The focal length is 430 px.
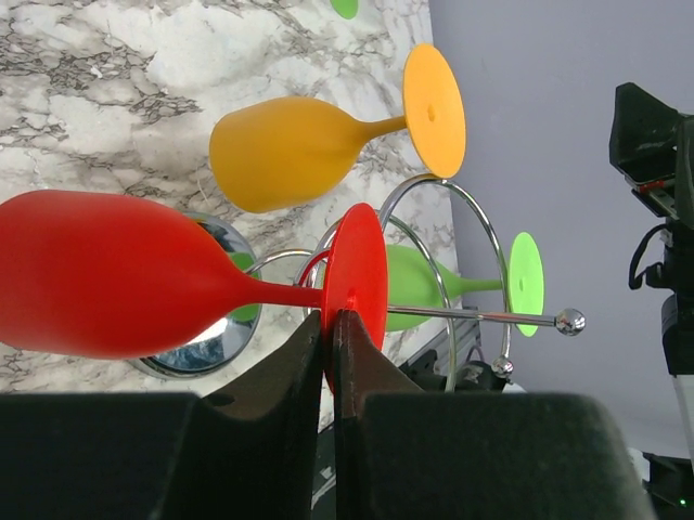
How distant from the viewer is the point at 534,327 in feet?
0.997

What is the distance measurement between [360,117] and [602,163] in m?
0.438

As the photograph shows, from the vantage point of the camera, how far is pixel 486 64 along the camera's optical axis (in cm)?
79.6

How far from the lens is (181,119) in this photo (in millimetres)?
375

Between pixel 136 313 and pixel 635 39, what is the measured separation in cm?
82.0

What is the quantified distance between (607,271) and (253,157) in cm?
70.9

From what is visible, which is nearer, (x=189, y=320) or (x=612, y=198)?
(x=189, y=320)

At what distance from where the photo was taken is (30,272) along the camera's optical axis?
0.144 metres

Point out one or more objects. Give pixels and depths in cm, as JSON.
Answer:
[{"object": "rack", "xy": [466, 314], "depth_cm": 24.1}]

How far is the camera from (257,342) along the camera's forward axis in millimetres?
442

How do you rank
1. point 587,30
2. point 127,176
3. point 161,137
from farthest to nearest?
point 587,30, point 161,137, point 127,176

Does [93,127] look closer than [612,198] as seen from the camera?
Yes

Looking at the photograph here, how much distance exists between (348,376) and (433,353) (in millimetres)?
694

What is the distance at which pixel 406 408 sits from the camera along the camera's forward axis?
3.3 cm

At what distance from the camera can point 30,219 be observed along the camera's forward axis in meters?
0.149

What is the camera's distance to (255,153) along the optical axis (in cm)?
28.7

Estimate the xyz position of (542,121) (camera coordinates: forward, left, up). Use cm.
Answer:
(76.3, -34.7, 26.0)

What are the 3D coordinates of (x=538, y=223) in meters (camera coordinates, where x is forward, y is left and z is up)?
(0.806, -0.357, 0.080)
